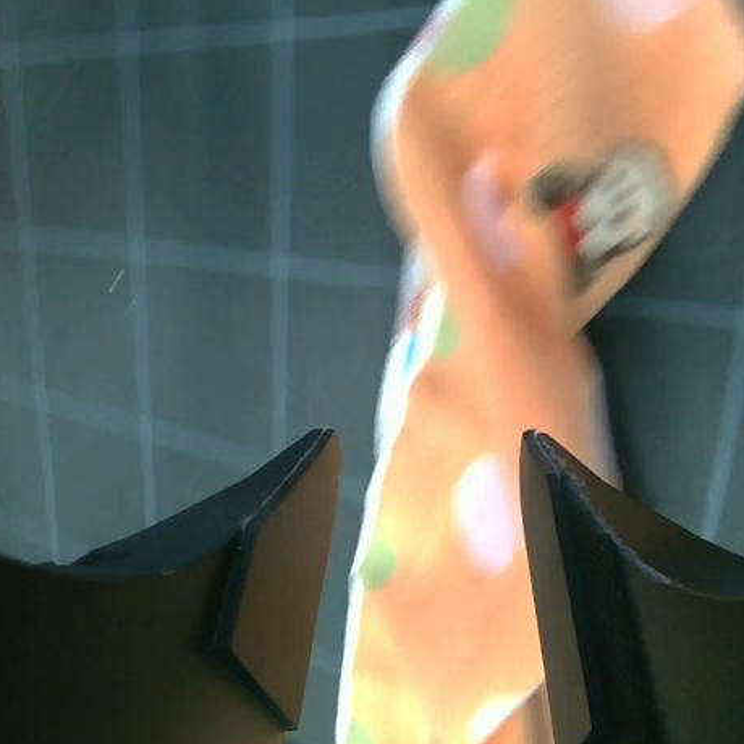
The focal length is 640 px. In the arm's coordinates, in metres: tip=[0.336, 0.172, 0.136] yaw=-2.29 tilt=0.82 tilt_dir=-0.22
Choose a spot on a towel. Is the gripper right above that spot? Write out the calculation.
Towel: at (552, 117)
Going straight down, the gripper lands at: (545, 383)
Gap right in the image ≈ -0.006 m
Gap up in the image ≈ 0.095 m
Image right, in the arm's axes = (cos(yaw), sin(yaw)) = (cos(-2.29), sin(-2.29)) = (-0.659, -0.752)
Image up, in the arm's axes = (-sin(yaw), cos(yaw)) = (0.752, -0.659)
Move = gap right * image right + gap up * image up = -0.006 * (-0.659, -0.752) + 0.095 * (0.752, -0.659) = (0.075, -0.058) m
Goal = tip + move = (0.336, 0.172) + (0.075, -0.058) = (0.411, 0.114) m
Distance to move = sqrt(0.075^2 + (-0.058)^2) = 0.095 m
Lined up (within 0.02 m)? 0.095 >= 0.02, so no
